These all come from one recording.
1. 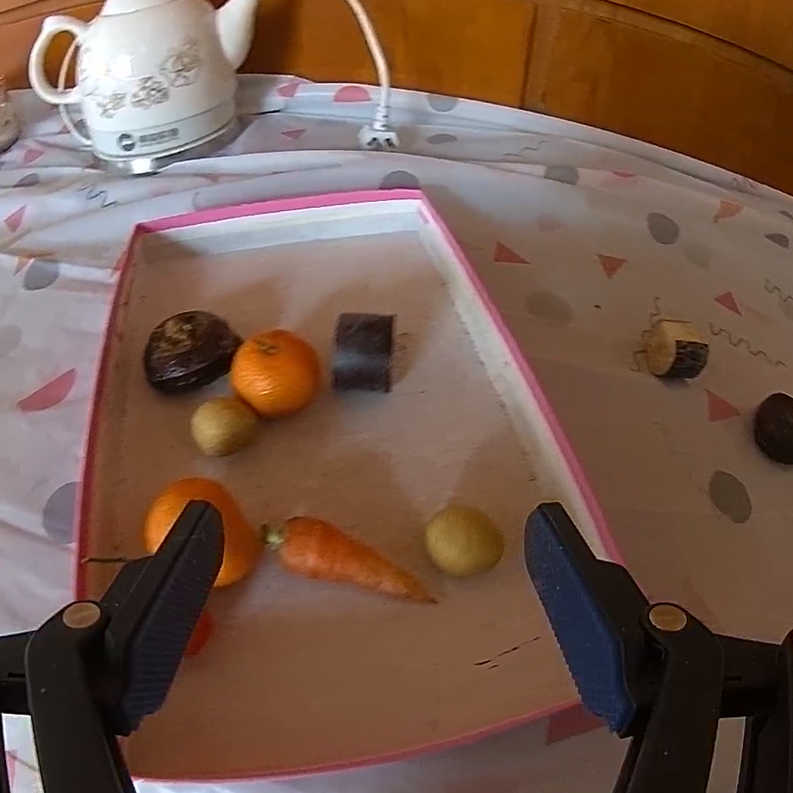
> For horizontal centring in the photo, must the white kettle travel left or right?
right
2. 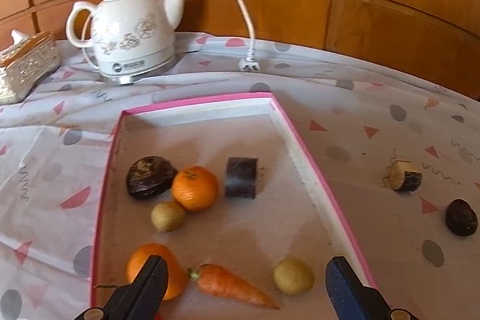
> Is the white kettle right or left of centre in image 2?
left
